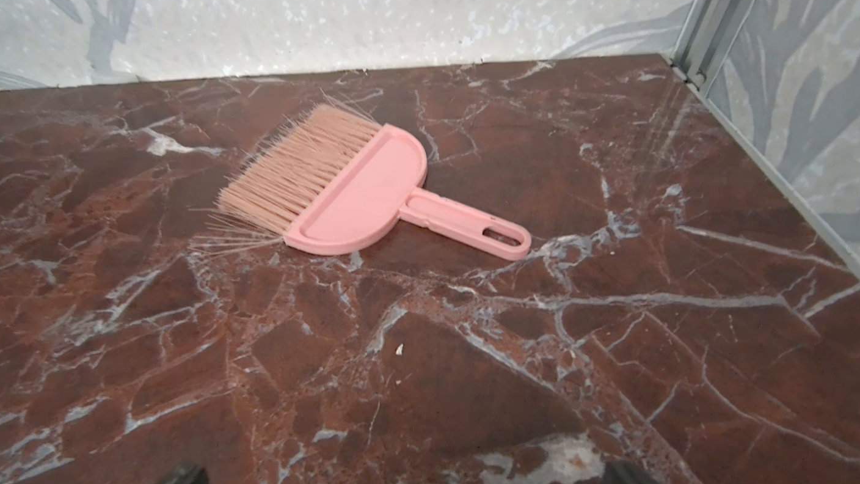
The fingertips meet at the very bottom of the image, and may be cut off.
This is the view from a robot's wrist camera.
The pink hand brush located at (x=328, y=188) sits 0.202 metres from the gripper's fingertips.
